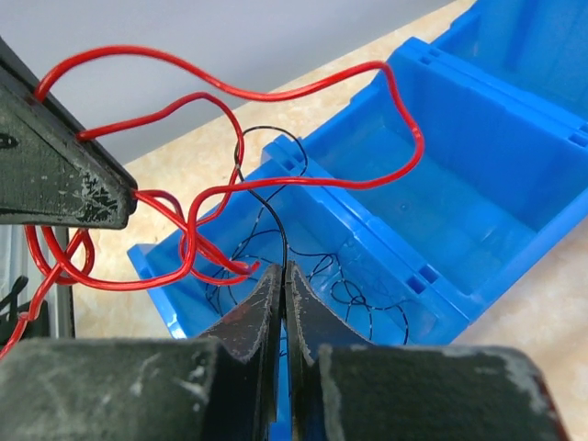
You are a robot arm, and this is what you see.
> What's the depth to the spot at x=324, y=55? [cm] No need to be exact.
54
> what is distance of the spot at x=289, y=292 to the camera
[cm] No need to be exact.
11
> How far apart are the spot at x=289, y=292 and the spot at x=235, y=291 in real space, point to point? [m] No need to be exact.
0.27
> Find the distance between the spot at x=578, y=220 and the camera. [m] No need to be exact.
0.22
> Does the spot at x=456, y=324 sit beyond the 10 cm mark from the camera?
yes
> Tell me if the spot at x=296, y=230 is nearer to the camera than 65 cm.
yes
